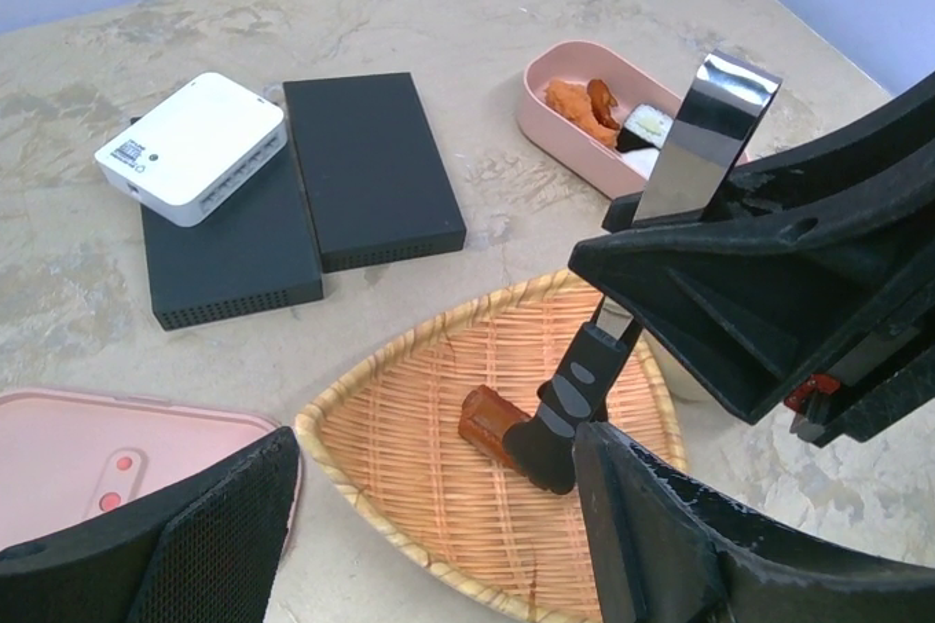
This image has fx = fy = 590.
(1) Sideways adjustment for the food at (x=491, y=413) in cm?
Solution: Approximately 1.6 cm to the right.
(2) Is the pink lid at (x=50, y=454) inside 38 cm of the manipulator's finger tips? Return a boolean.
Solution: True
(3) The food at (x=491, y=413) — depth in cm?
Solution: 35.2 cm from the camera.
